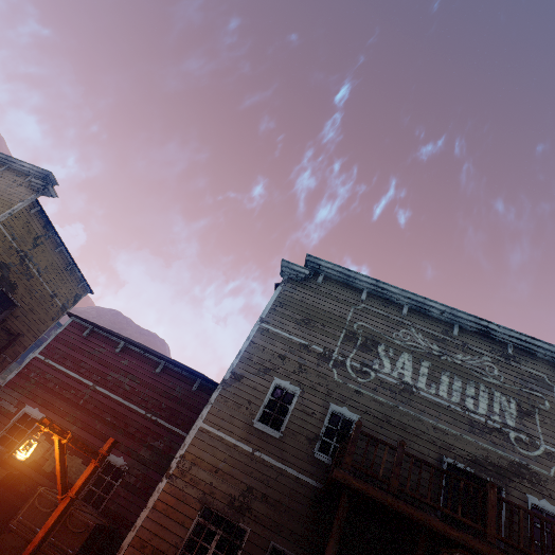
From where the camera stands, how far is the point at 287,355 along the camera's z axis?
472 inches

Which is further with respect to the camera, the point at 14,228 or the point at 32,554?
the point at 14,228

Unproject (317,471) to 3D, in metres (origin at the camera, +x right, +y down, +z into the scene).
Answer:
(1.17, 5.60, 9.68)

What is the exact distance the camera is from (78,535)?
30.3 ft

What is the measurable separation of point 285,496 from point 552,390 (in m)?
9.91

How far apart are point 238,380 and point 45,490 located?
6.14 m

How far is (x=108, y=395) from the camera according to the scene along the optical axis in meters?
13.7

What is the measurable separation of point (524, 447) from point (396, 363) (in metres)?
4.41

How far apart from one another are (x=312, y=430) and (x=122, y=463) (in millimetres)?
7083

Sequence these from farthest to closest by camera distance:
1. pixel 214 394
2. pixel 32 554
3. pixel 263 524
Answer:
pixel 214 394, pixel 263 524, pixel 32 554

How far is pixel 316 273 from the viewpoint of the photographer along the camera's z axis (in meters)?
14.5

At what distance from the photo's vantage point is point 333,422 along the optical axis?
16197 mm

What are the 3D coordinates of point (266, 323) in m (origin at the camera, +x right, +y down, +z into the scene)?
(-0.39, 1.77, 12.79)

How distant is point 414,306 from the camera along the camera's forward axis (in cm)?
1351

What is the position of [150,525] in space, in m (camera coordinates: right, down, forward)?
(-3.22, 6.39, 8.73)

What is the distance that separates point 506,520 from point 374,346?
591 cm

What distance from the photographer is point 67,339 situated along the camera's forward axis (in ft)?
49.7

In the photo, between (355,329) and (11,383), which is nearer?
(355,329)

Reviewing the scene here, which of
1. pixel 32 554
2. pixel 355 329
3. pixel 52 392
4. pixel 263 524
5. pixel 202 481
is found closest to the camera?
pixel 32 554

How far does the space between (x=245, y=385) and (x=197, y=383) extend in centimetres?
367

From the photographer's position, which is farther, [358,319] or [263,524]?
[358,319]

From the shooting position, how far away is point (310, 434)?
10318 millimetres

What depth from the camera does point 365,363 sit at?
11.9 meters
